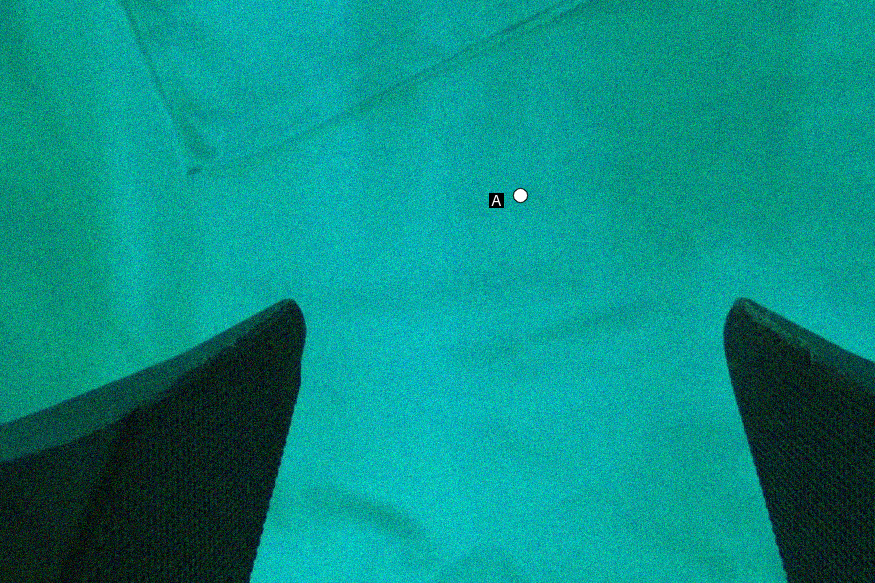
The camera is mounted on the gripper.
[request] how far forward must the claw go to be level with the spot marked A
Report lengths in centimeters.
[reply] 9.4 cm
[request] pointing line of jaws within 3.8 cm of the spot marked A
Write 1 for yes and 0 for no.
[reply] 0
